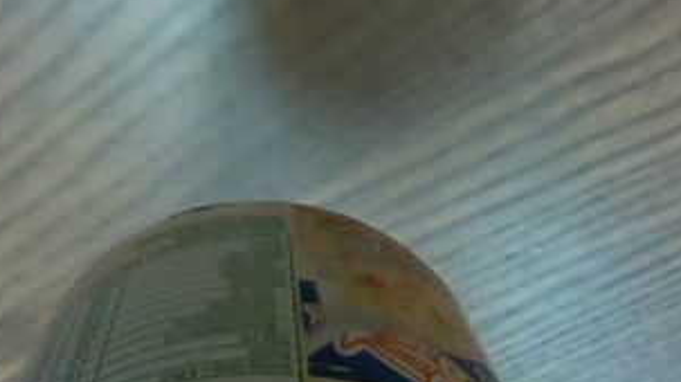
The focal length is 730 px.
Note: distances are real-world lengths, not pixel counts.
How far from the spot at pixel (610,322) is the spot at pixel (527,61)? Tell me briefly.
Somewhere around 10.0 cm.

How far back from the lens is the spot at pixel (194,79)? Tell me briefly.
I'd estimate 21.6 cm.

I'd like the distance from the camera to the spot at pixel (551,255). Tell me briefly.
Somewhere near 24.6 cm.

Is the spot at pixel (639,234) less than 10 cm from the camera? True or false?
false

How far does the spot at pixel (115,120) lie from the point of view of this shot? Tell me briefly.
Roughly 22.1 cm.

Is it the spot at pixel (527,61) or the spot at pixel (610,322) that's closer to the camera? Tell me briefly.
The spot at pixel (527,61) is the nearer one.

Guess how far the spot at pixel (380,79) is from the lens. Tell me briefly.
The camera is 21.8 cm from the spot at pixel (380,79).

